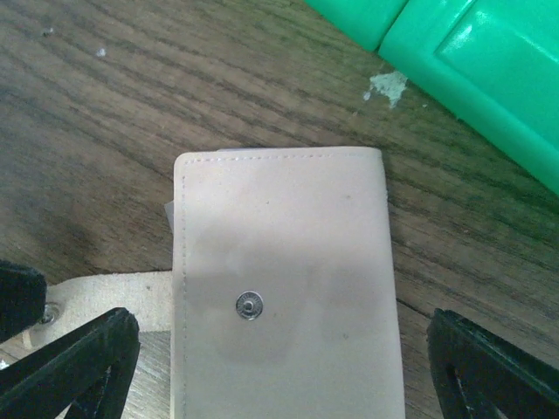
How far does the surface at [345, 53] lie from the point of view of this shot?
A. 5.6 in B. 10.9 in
A.
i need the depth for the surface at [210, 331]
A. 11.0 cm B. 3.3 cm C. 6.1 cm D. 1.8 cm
A.
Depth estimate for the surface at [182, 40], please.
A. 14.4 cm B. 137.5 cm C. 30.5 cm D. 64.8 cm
A.
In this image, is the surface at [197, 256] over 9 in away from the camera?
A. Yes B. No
B.
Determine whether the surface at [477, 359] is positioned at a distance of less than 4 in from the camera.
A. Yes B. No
A.
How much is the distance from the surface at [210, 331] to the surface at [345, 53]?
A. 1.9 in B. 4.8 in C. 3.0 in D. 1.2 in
B.
